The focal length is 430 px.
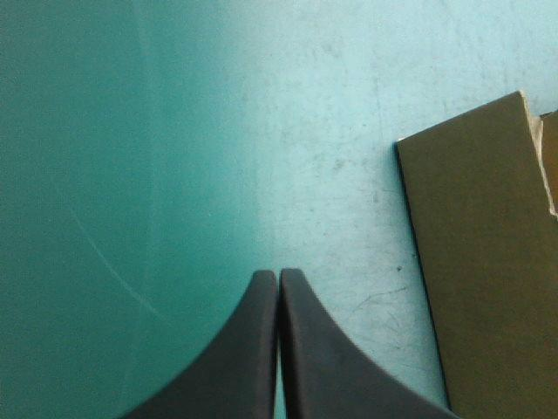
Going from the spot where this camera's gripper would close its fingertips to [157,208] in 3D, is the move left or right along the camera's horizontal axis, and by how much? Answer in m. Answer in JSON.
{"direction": "left", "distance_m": 0.076}

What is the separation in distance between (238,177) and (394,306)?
0.132m

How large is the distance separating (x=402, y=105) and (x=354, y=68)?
0.135 ft

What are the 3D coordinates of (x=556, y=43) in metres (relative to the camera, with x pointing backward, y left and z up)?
(-0.308, -0.199, 0.102)

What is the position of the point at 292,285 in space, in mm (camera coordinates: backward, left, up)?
(-104, -4, -24)

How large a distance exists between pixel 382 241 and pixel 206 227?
0.380ft

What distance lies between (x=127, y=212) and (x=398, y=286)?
0.180m

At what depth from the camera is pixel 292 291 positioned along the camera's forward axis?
0.330 ft

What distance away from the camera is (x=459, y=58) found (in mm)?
301

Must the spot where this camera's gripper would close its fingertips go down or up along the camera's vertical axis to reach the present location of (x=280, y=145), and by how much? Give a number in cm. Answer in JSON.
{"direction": "up", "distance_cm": 6.0}

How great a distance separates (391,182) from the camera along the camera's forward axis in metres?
0.290

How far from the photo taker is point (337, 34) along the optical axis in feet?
0.969

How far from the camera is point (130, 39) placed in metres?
0.280

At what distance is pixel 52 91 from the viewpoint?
0.895ft

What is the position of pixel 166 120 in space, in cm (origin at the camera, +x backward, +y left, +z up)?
(-27.8, 7.0, 4.3)

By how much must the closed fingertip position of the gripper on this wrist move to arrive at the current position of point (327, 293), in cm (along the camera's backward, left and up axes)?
(-15.9, -3.2, -3.7)

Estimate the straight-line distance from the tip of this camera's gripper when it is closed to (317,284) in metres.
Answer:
0.164

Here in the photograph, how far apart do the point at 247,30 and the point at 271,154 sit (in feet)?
0.281

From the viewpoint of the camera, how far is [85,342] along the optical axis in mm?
262

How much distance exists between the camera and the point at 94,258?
267 millimetres

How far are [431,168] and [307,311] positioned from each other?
0.198 m

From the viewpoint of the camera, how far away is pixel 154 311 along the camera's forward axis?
0.267 meters
